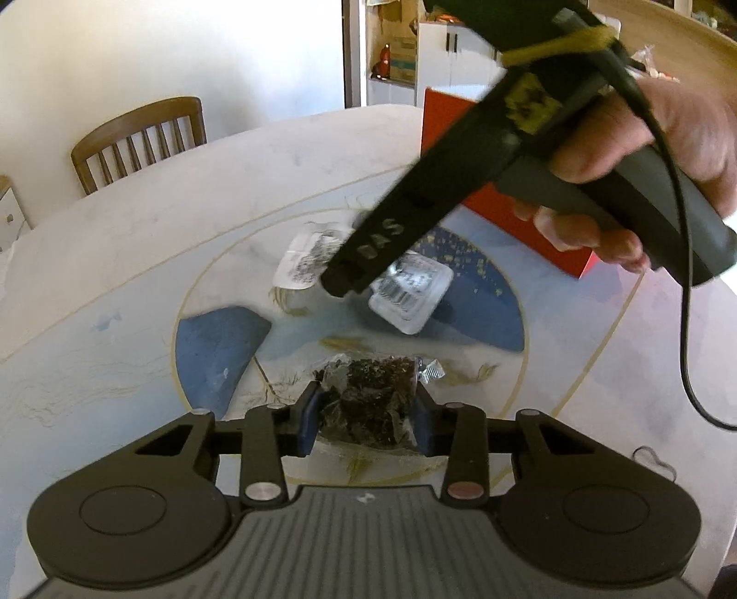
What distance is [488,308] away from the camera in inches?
8.71

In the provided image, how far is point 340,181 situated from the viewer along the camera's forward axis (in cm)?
35.2

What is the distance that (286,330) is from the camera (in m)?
0.21

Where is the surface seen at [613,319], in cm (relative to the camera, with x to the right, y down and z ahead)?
(19.2, 1.0, 21.2)

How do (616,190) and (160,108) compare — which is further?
(160,108)

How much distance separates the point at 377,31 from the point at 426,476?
320.1 cm

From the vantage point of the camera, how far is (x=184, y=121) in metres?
0.85

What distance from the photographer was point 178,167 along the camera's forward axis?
40.9cm

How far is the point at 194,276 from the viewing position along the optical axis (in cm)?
24.7

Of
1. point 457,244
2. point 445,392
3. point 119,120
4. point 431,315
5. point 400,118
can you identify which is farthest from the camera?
point 119,120

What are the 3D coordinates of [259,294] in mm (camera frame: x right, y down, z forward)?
(-73, -8, 232)

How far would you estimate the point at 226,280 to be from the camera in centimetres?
24.3

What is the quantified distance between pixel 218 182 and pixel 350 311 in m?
0.27

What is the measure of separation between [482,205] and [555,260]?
86 mm

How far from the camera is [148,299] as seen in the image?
9.04 inches

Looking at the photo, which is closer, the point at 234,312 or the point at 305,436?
the point at 305,436

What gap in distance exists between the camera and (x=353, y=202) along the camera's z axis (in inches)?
12.57

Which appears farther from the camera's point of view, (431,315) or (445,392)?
(431,315)

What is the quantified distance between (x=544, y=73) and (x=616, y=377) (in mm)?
197

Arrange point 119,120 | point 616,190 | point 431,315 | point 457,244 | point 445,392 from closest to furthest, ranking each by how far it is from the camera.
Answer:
point 616,190
point 445,392
point 431,315
point 457,244
point 119,120

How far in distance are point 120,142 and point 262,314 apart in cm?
100.7

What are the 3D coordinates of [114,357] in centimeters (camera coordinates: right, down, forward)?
(-17.3, 3.6, 19.0)

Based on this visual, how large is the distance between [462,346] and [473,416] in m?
0.11
